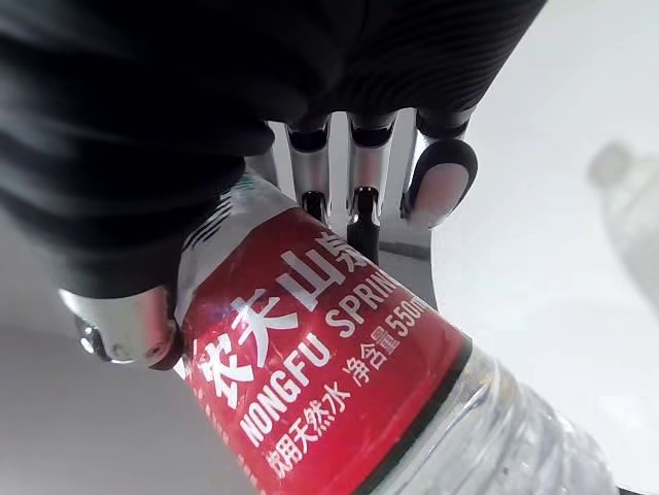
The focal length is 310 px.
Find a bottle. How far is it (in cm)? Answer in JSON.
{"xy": [340, 389], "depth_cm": 7.6}
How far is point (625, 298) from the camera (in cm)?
20.7
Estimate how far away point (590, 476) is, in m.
0.07
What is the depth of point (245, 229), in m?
0.09
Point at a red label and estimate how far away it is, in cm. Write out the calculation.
Location: (316, 358)
Edges: (205, 281), (395, 442)
Apparent size = sqrt((395 - 205)^2 + (442 - 281)^2) = 249 px
Actual size ≈ 6.5 cm
Distance = focal length * actual size / apparent size = 310 * 6.5 / 249 = 8.1 cm
